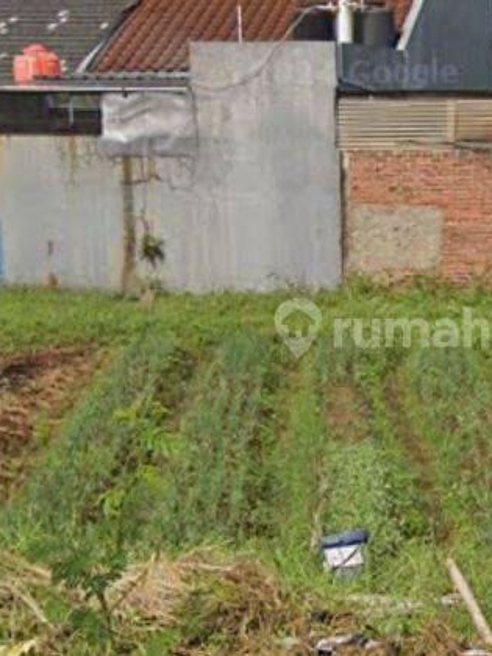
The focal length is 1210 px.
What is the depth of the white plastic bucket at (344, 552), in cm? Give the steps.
Opposite edges: (319, 546), (367, 546)
Physical size ≈ 23.9 cm
Size in the image = 367 - 319 = 48 px
Distance = focal length * physical size / size in the image = 1210 * 23.9 / 48 = 602.5 cm
